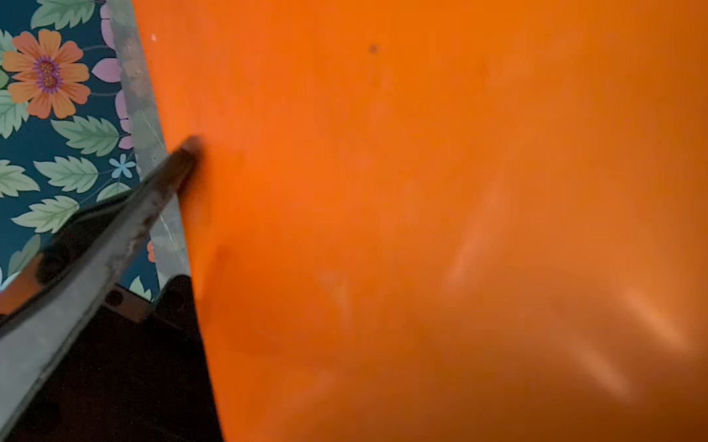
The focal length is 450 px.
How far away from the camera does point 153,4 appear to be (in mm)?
90

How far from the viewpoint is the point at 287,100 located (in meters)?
0.058

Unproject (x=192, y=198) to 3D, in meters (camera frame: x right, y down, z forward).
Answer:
(-0.037, -0.005, 0.102)

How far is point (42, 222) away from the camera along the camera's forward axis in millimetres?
586

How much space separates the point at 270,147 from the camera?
0.065 meters

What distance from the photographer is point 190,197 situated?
10.3 centimetres

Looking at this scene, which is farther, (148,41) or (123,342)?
(123,342)

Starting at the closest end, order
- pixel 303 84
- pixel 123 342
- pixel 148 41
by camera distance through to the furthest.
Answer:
pixel 303 84, pixel 148 41, pixel 123 342

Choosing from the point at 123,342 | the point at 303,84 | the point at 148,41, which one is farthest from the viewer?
the point at 123,342

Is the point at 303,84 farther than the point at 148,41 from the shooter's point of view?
No

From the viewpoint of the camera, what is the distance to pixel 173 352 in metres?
0.157

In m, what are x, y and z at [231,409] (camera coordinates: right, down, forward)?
(-0.024, 0.034, 0.092)

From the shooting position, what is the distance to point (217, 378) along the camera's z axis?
0.098m

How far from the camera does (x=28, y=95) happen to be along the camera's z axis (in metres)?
0.546

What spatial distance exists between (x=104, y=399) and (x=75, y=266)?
0.051 metres

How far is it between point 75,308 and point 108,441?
0.155ft

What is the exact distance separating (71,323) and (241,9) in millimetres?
81

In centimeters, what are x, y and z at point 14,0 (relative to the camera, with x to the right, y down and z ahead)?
(-41.3, -25.1, 51.5)

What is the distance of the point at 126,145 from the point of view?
0.623 metres

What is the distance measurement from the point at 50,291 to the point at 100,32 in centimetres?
60.1

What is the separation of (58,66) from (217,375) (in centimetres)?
61.8

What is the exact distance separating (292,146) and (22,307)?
0.087 metres
